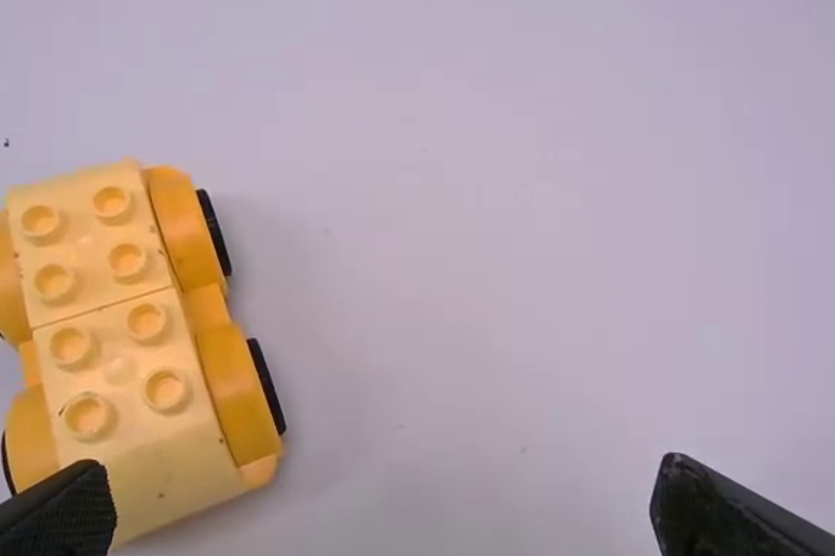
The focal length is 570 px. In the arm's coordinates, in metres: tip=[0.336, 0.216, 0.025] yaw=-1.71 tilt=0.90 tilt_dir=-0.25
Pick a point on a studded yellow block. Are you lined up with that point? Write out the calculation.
Studded yellow block: at (98, 276)
Where the gripper would land if lowered straight down: (348, 510)
Error right in the image ≈ -0.062 m
Error up in the image ≈ 0.048 m
Image right, in the arm's axes = (cos(yaw), sin(yaw)) = (cos(-1.71), sin(-1.71)) = (-0.139, -0.990)
Image up, in the arm's axes = (-sin(yaw), cos(yaw)) = (0.990, -0.139)
Move = error right × image right + error up × image up = -0.062 × (-0.139, -0.990) + 0.048 × (0.990, -0.139) = (0.056, 0.055) m
Target = tip + move = (0.336, 0.216) + (0.056, 0.055) = (0.392, 0.271) m
Distance to move = √(0.056² + 0.055²) = 0.078 m
Lined up (within 0.02 m)? 0.078 ≥ 0.02, so no
